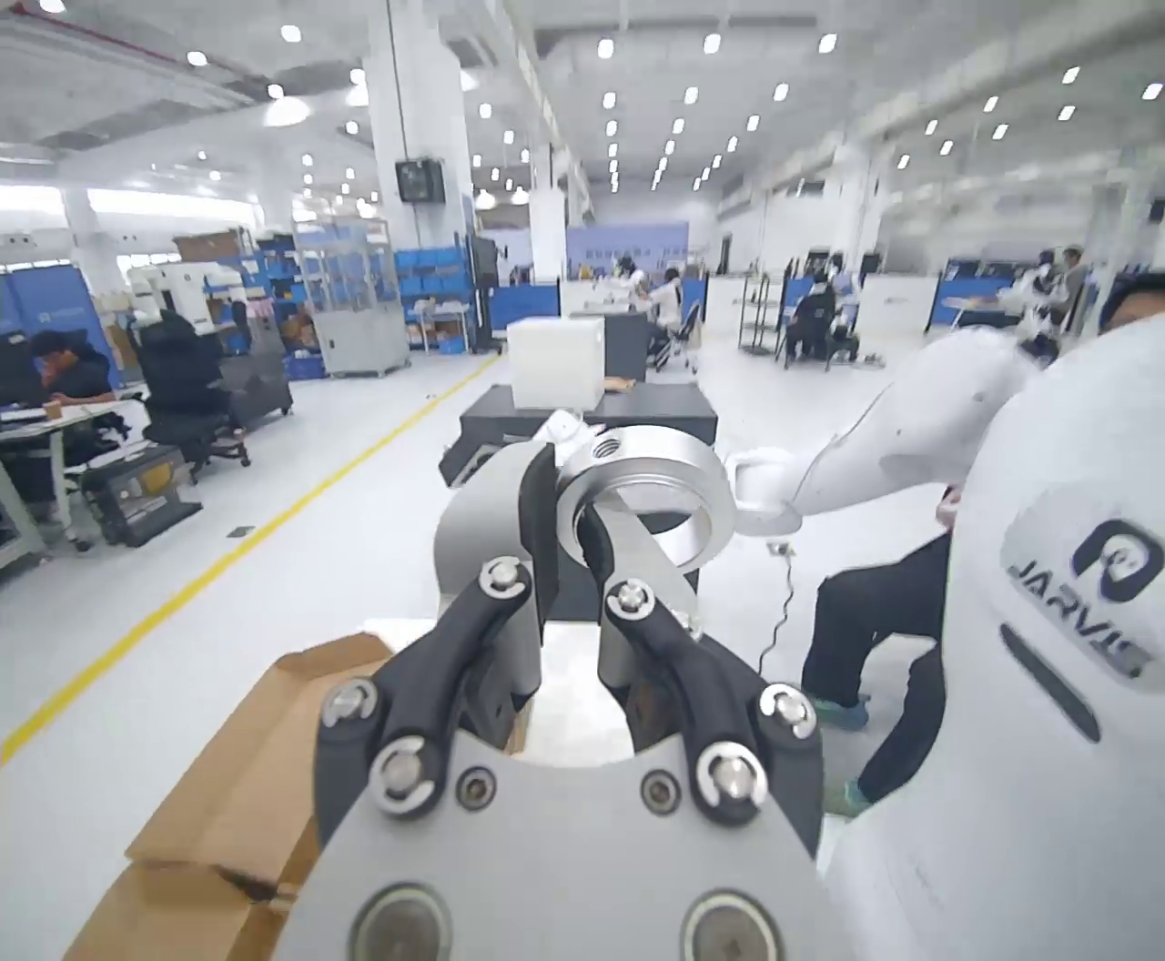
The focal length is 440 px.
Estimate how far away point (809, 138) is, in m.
6.242
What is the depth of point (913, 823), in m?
0.327
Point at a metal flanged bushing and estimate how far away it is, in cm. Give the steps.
Location: (661, 471)
Opposite edges: (558, 491), (735, 504)
Apparent size = sqrt((735 - 558)^2 + (504 - 491)^2) = 177 px
Physical size ≈ 5.0 cm
Depth = focal length * physical size / apparent size = 440 * 5.0 / 177 = 12.4 cm
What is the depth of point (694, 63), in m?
5.883
